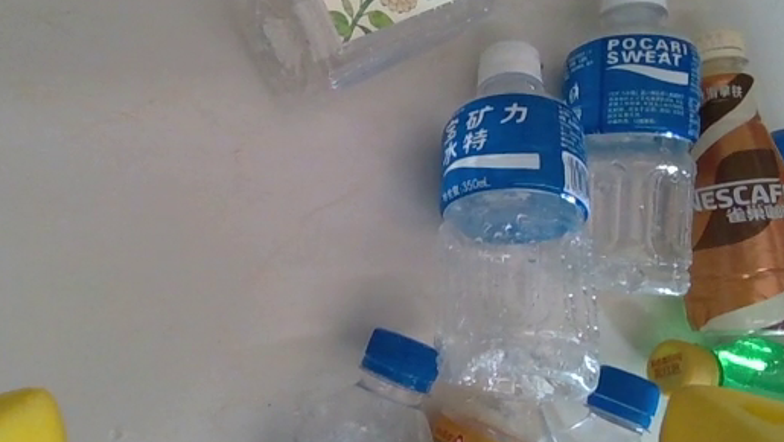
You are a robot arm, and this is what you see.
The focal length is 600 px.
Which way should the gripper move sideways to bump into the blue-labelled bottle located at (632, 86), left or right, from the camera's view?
right

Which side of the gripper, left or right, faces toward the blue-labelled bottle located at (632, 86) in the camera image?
right

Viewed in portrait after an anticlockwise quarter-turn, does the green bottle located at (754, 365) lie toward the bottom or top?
top

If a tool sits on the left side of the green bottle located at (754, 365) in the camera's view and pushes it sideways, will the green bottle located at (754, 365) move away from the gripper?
yes

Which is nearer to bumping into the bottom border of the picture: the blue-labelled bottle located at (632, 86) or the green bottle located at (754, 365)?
the green bottle

